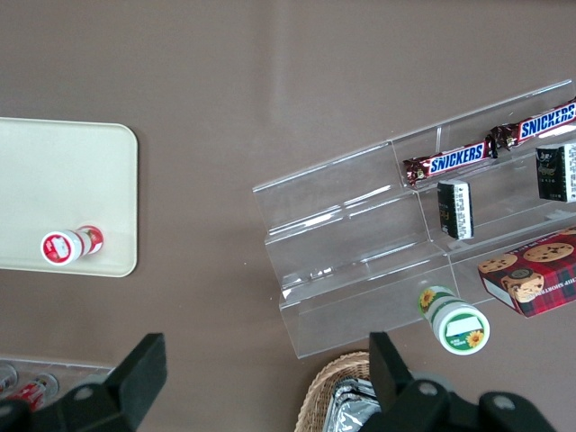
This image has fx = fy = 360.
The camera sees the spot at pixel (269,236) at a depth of 0.59 metres.
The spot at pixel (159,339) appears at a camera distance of 0.14 metres.
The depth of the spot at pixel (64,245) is 0.52 metres.
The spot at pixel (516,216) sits 0.56 metres from the camera.
